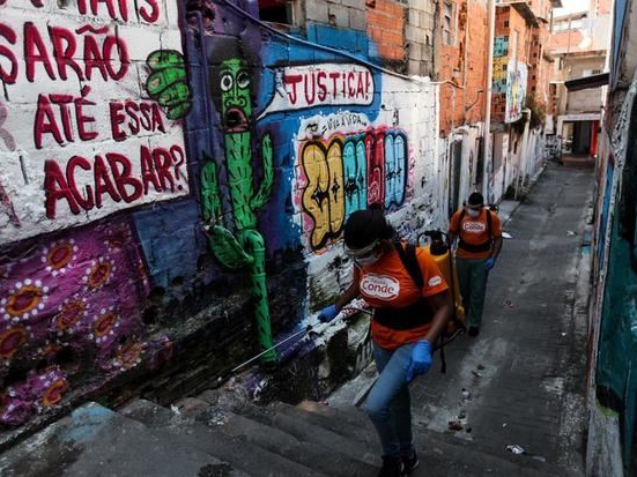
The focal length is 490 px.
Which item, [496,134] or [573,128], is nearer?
[496,134]

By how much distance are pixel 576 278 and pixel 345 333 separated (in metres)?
5.57

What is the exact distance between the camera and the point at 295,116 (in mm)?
4742

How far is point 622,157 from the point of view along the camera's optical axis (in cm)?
295

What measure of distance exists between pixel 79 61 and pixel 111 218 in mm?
952

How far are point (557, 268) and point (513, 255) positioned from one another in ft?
3.86

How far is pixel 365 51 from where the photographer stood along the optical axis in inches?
231

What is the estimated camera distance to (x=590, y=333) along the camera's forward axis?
521 centimetres

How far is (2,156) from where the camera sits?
8.32ft

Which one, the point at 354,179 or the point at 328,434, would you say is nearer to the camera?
the point at 328,434

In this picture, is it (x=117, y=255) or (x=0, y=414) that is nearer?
(x=0, y=414)

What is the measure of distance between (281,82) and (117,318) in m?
2.54

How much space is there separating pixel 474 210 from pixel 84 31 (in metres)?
4.90

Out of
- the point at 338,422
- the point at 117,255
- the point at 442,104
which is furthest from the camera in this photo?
the point at 442,104

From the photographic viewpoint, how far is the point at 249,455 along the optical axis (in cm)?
284

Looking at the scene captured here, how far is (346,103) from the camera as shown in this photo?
5577mm

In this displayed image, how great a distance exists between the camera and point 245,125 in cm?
411

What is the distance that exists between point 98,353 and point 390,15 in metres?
5.41

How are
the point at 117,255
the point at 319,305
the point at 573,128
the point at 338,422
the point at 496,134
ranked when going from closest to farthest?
the point at 117,255
the point at 338,422
the point at 319,305
the point at 496,134
the point at 573,128

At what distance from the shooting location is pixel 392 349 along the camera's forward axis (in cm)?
302

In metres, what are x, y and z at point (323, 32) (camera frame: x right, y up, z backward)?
(0.05, 2.11, -5.05)

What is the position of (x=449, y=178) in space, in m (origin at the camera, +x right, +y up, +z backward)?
(2.60, 1.20, -9.87)

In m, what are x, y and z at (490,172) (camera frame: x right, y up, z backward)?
(5.02, 1.92, -14.50)
